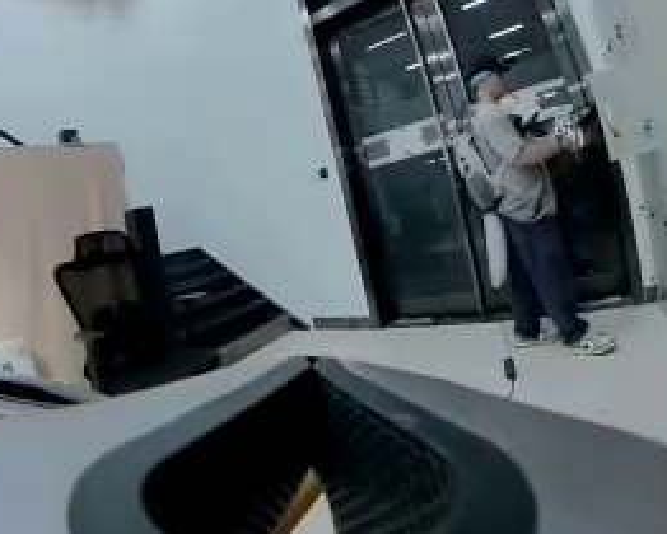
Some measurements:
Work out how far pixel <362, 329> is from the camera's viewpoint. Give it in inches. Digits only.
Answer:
128.6
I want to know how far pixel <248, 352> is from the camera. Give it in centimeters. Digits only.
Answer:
323.9
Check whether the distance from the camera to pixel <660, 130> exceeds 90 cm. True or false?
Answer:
true
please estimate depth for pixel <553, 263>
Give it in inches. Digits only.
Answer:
74.6
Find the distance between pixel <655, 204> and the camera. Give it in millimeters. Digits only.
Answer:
1651
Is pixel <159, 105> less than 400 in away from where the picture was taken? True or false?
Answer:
true
